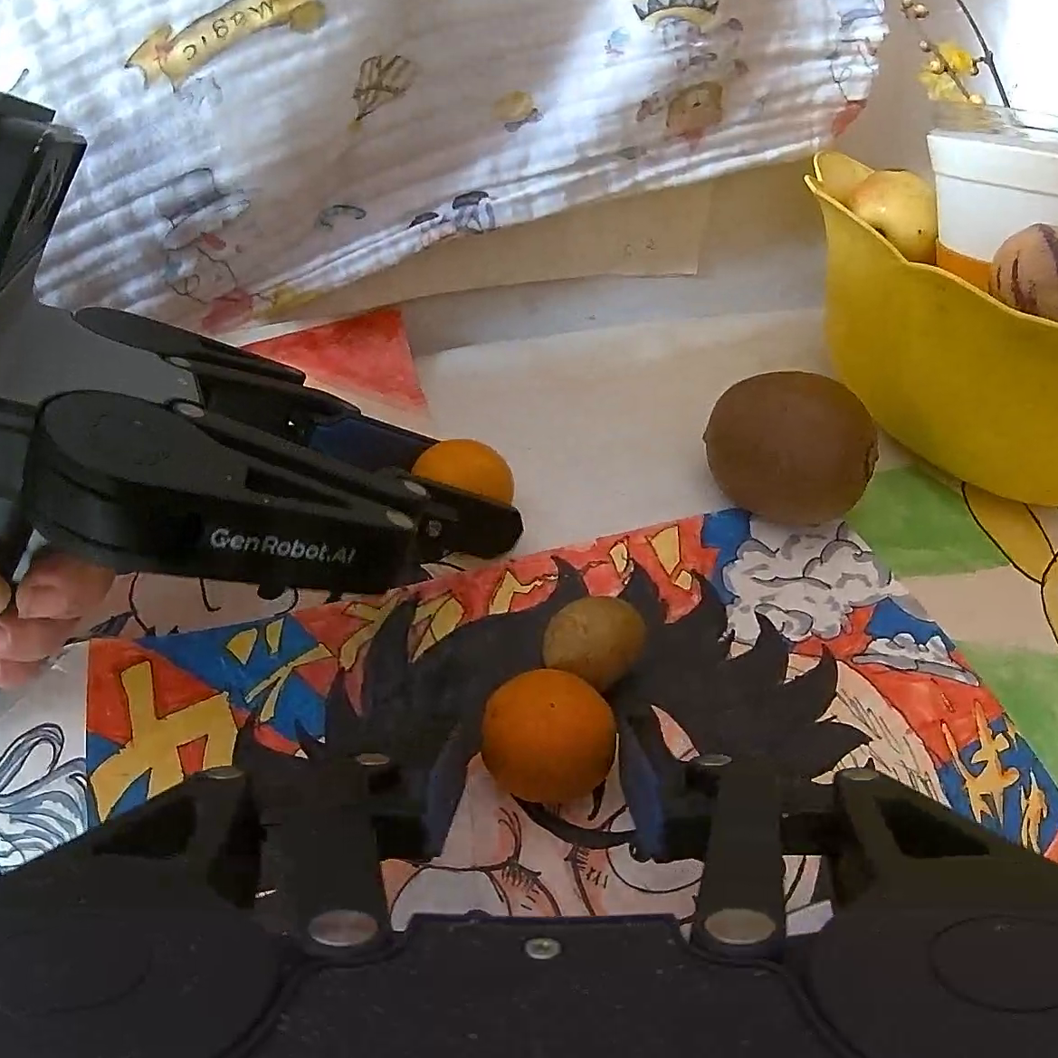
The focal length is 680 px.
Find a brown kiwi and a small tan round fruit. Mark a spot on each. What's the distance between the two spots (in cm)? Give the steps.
Brown kiwi: pixel (791, 460), depth ≈ 20.9 cm
Small tan round fruit: pixel (595, 641), depth ≈ 17.2 cm
Offset across the image ≈ 8.6 cm
Depth offset = 20.9 - 17.2 = 3.7 cm
Straight-line distance = sqrt(offset across the image^2 + depth offset^2) = sqrt(8.6^2 + 3.7^2) = 9.4 cm
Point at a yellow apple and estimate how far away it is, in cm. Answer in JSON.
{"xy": [893, 208], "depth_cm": 23.5}
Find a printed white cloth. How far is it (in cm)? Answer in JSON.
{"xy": [445, 127], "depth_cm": 22.3}
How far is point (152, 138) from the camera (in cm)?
16.9
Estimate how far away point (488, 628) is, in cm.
20.1
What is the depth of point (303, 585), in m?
0.136
